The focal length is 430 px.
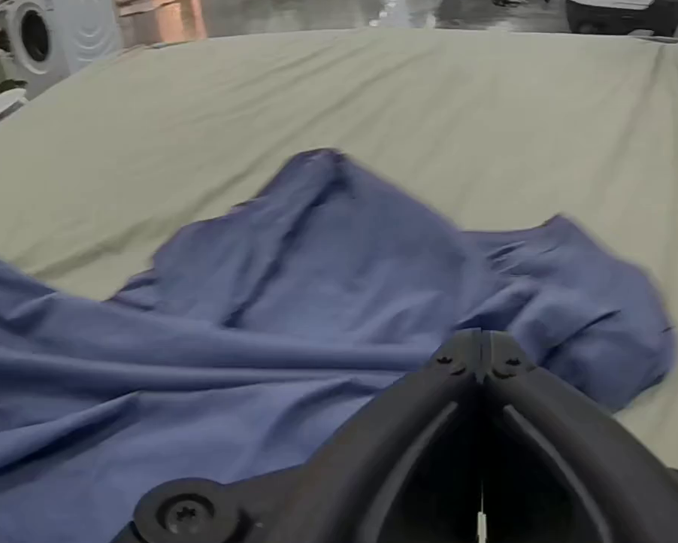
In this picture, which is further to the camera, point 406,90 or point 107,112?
point 107,112

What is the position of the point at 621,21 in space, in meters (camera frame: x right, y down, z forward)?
(1.483, -1.322, 1.658)

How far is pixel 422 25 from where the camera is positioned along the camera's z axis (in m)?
2.541

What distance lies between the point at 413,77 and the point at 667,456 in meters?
0.635

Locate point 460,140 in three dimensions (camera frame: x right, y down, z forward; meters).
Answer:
(0.143, -0.156, 0.480)

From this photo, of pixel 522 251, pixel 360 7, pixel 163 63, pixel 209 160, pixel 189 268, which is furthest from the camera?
pixel 360 7

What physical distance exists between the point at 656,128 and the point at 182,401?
1.967 feet

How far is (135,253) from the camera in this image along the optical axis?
1.392 ft

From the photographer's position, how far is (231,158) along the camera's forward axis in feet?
1.748

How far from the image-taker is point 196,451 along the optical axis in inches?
10.60

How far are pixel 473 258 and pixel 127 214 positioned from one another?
389 mm

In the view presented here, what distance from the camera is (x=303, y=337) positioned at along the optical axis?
0.319 metres

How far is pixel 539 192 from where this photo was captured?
1.261 ft

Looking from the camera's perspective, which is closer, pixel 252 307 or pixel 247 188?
pixel 252 307

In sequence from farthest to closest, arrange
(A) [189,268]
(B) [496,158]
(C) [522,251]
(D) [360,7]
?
(D) [360,7], (B) [496,158], (A) [189,268], (C) [522,251]

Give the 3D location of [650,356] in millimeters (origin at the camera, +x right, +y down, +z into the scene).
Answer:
(183, 64, 215)

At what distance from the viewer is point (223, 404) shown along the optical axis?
0.951 feet

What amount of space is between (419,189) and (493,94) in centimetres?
26.2

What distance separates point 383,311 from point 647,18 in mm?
2442

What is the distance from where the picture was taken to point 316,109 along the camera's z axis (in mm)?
602

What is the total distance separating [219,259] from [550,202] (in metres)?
0.313

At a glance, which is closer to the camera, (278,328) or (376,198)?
(278,328)

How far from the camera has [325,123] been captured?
0.560 metres
